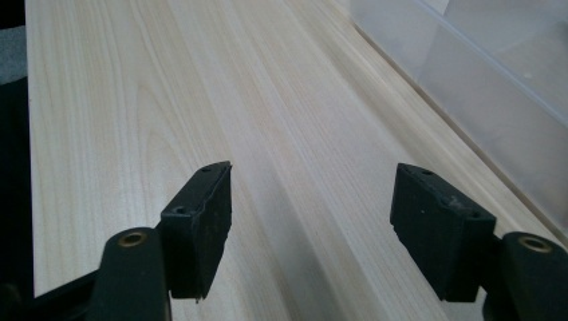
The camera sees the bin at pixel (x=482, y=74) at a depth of 122 mm.
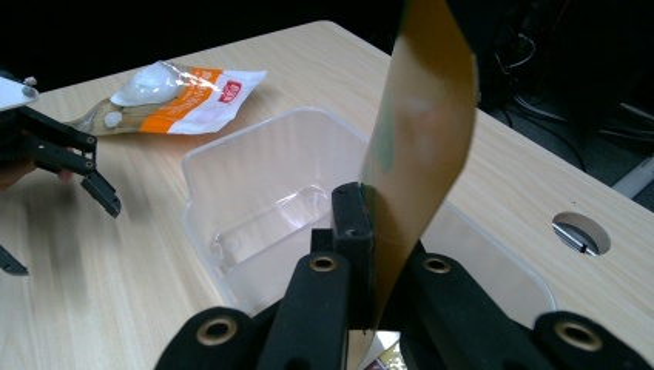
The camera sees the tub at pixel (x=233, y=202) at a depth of 301 mm.
